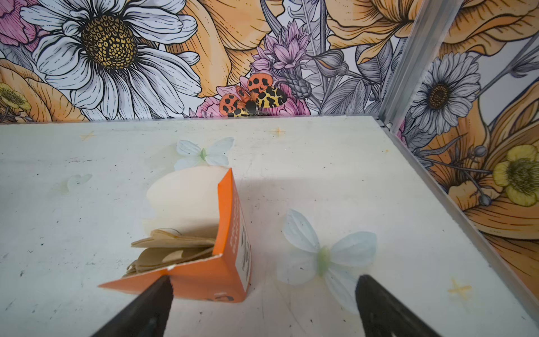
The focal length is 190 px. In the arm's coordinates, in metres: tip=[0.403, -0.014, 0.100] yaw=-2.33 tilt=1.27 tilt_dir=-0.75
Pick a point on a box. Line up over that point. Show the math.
Box: at (219, 271)
Going straight down, the gripper lands at: (266, 328)
Gap right in the picture ≈ -0.023 m
Gap up in the picture ≈ 0.008 m
Picture right, in the arm's axes = (cos(yaw), sin(yaw)) = (cos(-2.33), sin(-2.33)) = (-0.688, -0.725)
Picture up, in the arm's axes = (-sin(yaw), cos(yaw)) = (0.725, -0.688)
Move = gap right * picture right + gap up * picture up = -0.023 * (-0.688, -0.725) + 0.008 * (0.725, -0.688) = (0.022, 0.011) m
Target = tip + move = (0.403, -0.014) + (0.022, 0.011) = (0.425, -0.003) m
Distance to move = sqrt(0.022^2 + 0.011^2) = 0.025 m
Lined up before moving (within 0.02 m)? 0.025 >= 0.02, so no
